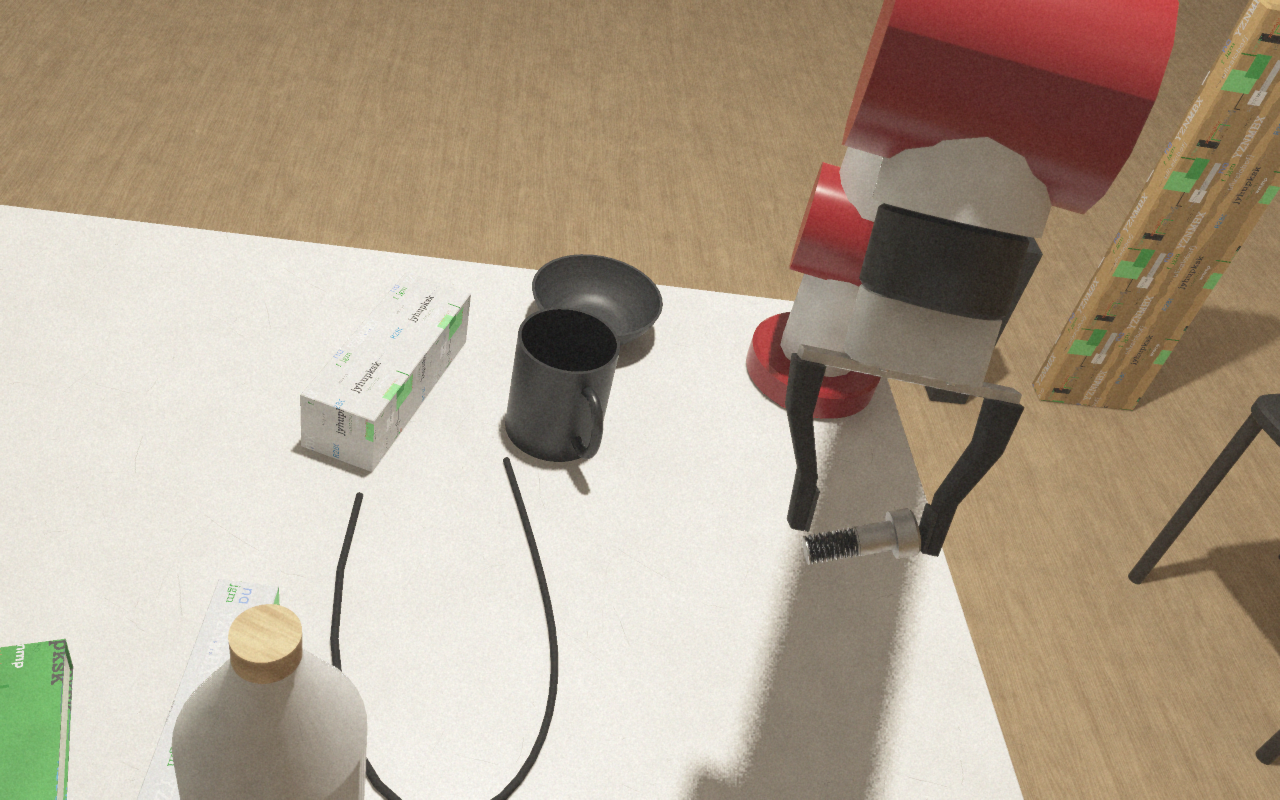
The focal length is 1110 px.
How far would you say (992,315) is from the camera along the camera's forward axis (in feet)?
1.69

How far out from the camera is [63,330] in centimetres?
101.9

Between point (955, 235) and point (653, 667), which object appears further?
point (653, 667)

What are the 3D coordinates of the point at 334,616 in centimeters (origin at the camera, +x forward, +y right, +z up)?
(84.1, -23.2, -16.5)

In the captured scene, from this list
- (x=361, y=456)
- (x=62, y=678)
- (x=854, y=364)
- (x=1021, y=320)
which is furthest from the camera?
(x=1021, y=320)

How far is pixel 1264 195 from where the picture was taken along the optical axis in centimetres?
213.6

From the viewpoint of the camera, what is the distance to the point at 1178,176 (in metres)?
2.10

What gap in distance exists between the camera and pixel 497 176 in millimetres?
2750

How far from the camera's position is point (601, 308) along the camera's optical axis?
118.8cm

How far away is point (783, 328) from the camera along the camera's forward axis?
117.0 cm

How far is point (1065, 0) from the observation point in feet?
1.52

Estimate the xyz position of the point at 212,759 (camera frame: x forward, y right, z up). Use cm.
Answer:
(48.7, -18.8, -15.8)

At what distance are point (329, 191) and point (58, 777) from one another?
80.11 inches

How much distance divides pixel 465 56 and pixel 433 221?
855mm

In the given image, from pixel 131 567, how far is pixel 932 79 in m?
0.69

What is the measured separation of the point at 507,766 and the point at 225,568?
0.27 meters

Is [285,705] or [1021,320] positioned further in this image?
[1021,320]
